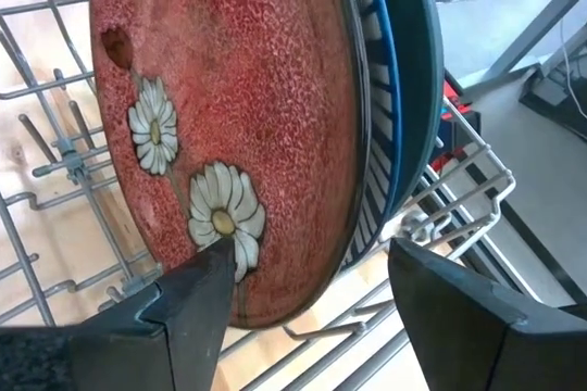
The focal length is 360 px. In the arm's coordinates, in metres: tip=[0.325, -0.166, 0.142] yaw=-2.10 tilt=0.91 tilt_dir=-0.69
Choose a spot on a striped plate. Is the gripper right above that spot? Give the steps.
Striped plate: at (385, 142)
Going straight down, the gripper lands at: (296, 288)
Error right in the image ≈ 0.012 m
Error up in the image ≈ 0.027 m
Image right, in the arm's axes = (cos(yaw), sin(yaw)) = (cos(-2.10), sin(-2.10)) = (-0.505, -0.863)
Image up, in the arm's axes = (-sin(yaw), cos(yaw)) = (0.863, -0.505)
Move = error right · image right + error up · image up = 0.012 · (-0.505, -0.863) + 0.027 · (0.863, -0.505) = (0.017, -0.024) m
Goal = tip + move = (0.325, -0.166) + (0.017, -0.024) = (0.342, -0.190) m
Length of the move = √(0.017² + (-0.024)²) = 0.029 m
Lined up (within 0.02 m)? 0.029 ≥ 0.02, so no
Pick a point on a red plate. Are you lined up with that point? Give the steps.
Red plate: at (233, 139)
Going straight down, the gripper lands at: (296, 288)
Error right in the image ≈ -0.032 m
Error up in the image ≈ 0.064 m
Image right, in the arm's axes = (cos(yaw), sin(yaw)) = (cos(-2.10), sin(-2.10)) = (-0.505, -0.863)
Image up, in the arm's axes = (-sin(yaw), cos(yaw)) = (0.863, -0.505)
Move = error right · image right + error up · image up = -0.032 · (-0.505, -0.863) + 0.064 · (0.863, -0.505) = (0.071, -0.005) m
Goal = tip + move = (0.325, -0.166) + (0.071, -0.005) = (0.396, -0.171) m
Length of the move = √(0.071² + (-0.005)²) = 0.071 m
Lined up (within 0.02 m)? 0.071 ≥ 0.02, so no
